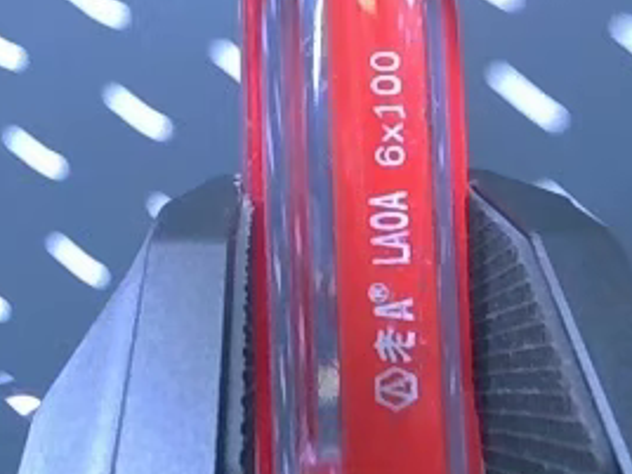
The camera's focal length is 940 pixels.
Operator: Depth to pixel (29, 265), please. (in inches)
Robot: around 6.1 inches
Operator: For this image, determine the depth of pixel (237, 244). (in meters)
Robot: around 0.084 meters
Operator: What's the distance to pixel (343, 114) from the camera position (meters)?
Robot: around 0.086 meters
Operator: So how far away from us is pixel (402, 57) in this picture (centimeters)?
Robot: around 8.7 centimeters
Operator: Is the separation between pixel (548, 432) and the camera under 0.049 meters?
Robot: nope
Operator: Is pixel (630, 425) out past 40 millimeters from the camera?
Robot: yep
